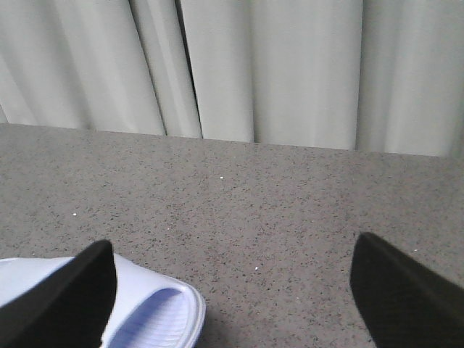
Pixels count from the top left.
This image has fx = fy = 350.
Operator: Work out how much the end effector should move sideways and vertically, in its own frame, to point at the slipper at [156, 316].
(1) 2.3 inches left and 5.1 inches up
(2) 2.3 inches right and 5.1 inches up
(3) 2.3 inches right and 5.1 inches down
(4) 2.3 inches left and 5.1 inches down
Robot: 4
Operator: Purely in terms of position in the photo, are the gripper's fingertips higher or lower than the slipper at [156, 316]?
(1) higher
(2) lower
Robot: 1
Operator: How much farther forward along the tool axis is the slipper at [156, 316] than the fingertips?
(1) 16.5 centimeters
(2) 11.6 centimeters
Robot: 2
